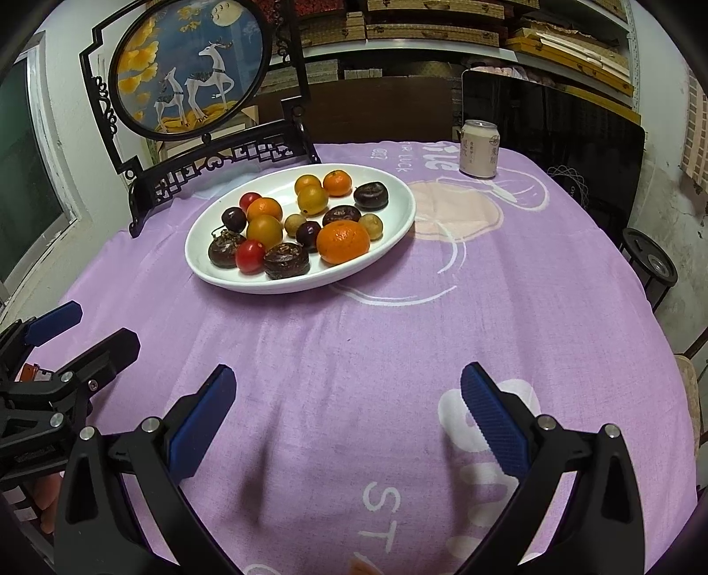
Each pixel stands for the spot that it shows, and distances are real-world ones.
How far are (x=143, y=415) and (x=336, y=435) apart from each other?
16.1 centimetres

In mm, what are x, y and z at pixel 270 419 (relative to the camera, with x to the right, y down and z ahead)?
(-52, 86, 157)

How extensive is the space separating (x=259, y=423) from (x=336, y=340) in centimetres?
8.2

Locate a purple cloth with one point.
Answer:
[508,288]

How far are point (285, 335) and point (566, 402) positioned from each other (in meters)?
0.216

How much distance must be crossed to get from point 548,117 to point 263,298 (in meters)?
2.466

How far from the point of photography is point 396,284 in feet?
0.765

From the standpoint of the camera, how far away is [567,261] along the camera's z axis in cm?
22.1

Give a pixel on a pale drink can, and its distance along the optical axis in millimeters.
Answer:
(478, 149), 348 millimeters

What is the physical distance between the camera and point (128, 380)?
0.587 ft

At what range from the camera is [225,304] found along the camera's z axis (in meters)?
0.235

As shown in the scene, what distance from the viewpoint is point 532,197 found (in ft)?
1.061

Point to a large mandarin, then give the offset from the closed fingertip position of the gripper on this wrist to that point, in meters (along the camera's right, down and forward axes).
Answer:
(343,242), offset (-0.007, -0.074, 0.094)

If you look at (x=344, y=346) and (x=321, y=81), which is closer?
(x=344, y=346)

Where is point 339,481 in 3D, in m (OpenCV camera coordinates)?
(-0.006, 0.110, 0.127)

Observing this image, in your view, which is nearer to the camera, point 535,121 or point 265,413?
point 265,413

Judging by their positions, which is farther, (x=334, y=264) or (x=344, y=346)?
(x=334, y=264)

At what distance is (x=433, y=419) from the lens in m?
0.147

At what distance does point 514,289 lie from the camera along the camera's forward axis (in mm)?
209

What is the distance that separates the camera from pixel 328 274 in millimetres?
198
